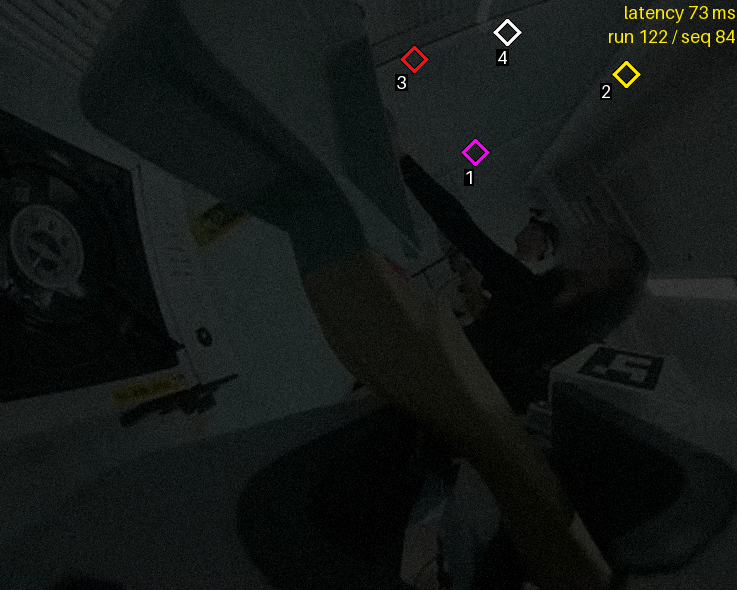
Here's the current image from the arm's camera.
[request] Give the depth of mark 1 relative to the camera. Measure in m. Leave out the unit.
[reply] 1.606
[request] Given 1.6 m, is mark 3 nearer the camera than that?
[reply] Yes.
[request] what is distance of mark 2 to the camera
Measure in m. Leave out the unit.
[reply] 1.105
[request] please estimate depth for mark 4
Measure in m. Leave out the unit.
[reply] 0.667
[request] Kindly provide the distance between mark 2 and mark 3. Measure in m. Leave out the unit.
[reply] 1.486
